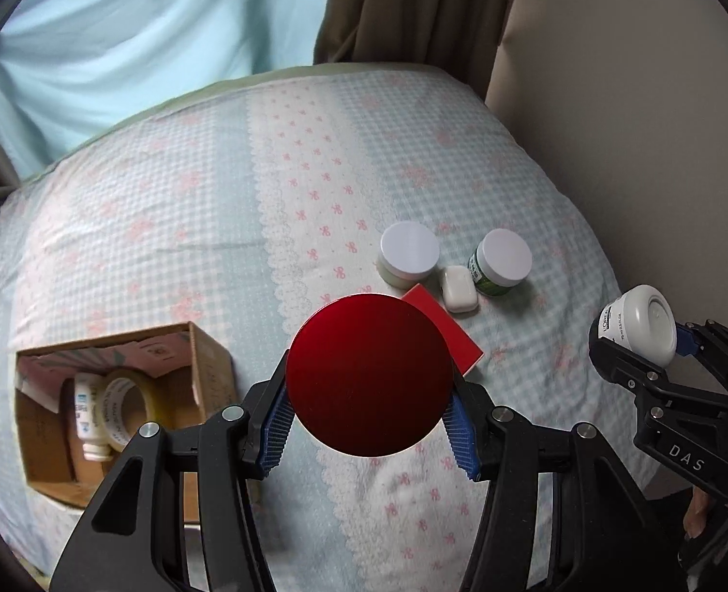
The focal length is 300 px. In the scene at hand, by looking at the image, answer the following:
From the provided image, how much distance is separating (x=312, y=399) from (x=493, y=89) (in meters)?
0.95

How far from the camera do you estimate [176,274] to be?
33.4cm

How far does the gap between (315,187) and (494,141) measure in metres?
0.36

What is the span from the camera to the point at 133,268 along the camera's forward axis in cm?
33.0

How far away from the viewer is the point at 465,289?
0.34 m

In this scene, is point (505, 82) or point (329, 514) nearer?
point (329, 514)

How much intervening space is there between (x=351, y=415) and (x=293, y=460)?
0.24m

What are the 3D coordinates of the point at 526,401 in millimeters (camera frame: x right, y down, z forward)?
(190, 126, 298)

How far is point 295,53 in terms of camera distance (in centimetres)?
67.5

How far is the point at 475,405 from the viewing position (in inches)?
3.17

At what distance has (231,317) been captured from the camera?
32.5 centimetres

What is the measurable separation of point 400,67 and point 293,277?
0.61 m

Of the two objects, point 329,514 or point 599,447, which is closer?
point 599,447

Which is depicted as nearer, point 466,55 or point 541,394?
point 541,394

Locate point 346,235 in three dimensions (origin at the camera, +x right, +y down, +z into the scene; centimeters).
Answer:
(-2.3, -7.8, 37.5)

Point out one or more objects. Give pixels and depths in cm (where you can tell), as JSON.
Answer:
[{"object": "bottle", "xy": [90, 417]}, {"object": "open cardboard box", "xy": [212, 369], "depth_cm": 23.7}, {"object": "red flat box", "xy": [457, 338], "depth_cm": 29.6}, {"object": "small white case", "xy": [460, 289], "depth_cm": 33.9}, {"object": "bed", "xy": [175, 227], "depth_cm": 35.8}, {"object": "red-lidded jar", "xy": [368, 374], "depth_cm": 8.6}]

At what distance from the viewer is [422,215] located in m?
0.39

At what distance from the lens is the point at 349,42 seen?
1.792ft
